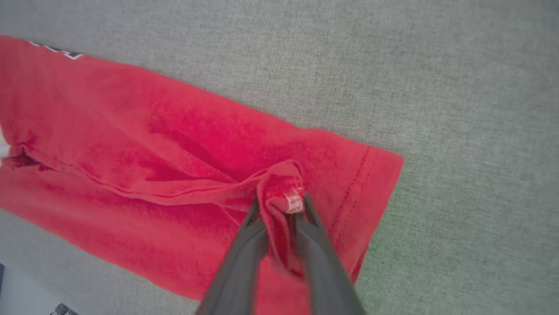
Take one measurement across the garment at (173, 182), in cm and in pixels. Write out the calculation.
True size ≈ 12.5 cm
Edge pixels: (142, 275), (204, 91)
Apparent size = √((204 − 142)² + (275 − 91)²) = 194 px
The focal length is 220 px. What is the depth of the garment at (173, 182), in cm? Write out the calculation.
Distance from the camera = focal length × true size / apparent size = 220 × 12.5 / 194 = 14.2 cm
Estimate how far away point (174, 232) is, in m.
0.132
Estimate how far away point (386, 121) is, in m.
0.116
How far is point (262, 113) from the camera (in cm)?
12.3
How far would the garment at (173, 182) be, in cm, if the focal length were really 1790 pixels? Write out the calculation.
Distance from the camera = focal length × true size / apparent size = 1790 × 12.5 / 194 = 115.3 cm
